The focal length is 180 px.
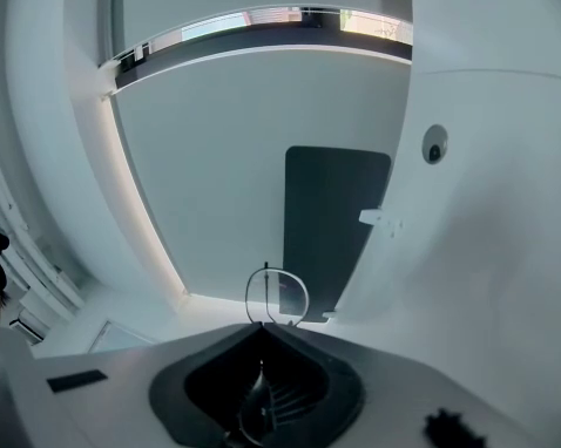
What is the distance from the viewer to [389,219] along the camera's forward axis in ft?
1.28

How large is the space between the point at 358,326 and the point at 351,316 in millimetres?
68

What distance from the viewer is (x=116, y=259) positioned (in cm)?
79.5

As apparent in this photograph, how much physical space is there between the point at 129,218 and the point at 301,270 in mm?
802

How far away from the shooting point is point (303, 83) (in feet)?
1.30

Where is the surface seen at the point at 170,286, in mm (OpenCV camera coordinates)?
(-728, 416, 1009)

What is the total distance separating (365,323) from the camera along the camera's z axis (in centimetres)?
43.8

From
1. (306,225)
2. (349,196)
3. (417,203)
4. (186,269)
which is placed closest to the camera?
(417,203)

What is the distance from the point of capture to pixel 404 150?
0.32 m

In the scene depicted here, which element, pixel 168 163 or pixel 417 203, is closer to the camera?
pixel 417 203

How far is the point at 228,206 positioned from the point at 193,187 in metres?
0.16

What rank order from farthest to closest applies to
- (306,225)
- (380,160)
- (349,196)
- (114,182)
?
(114,182), (306,225), (349,196), (380,160)

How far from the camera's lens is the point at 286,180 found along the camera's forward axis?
0.41 meters

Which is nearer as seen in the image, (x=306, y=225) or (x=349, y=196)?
(x=349, y=196)

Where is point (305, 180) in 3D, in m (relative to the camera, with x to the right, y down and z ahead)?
(0.058, -0.101, 0.403)

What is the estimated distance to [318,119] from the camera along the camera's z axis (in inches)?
17.52

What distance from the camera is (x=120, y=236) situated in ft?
2.15

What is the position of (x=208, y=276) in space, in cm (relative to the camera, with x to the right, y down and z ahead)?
(-42.7, 31.0, 97.2)

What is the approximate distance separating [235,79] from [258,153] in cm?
22.9

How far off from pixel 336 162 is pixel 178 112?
514mm

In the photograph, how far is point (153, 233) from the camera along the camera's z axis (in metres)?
0.82

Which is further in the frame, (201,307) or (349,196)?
(201,307)

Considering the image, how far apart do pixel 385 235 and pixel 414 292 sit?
164 mm
